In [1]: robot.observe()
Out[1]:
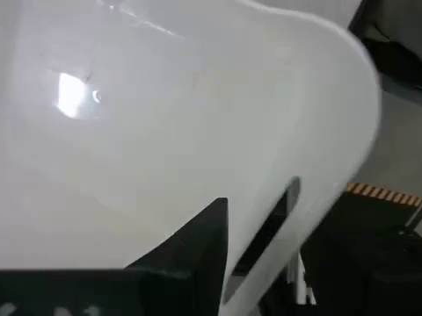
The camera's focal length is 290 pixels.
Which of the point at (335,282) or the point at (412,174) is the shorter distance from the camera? The point at (335,282)
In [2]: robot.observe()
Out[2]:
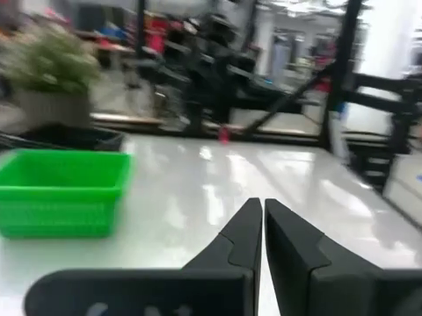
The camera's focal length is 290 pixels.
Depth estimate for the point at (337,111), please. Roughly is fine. 71 centimeters
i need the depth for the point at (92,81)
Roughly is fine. 61 centimeters
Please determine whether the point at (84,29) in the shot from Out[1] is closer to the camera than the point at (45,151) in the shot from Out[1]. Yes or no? Yes
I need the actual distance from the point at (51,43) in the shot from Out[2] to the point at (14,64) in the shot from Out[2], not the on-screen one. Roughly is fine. 8 centimeters
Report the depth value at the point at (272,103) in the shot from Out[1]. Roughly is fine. 23 centimeters
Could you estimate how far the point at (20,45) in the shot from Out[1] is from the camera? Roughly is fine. 20 centimeters
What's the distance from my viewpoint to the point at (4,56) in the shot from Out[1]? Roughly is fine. 20 centimeters
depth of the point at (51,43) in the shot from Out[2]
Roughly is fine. 54 centimeters
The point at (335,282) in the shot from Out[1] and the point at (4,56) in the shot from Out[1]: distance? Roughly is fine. 23 centimeters
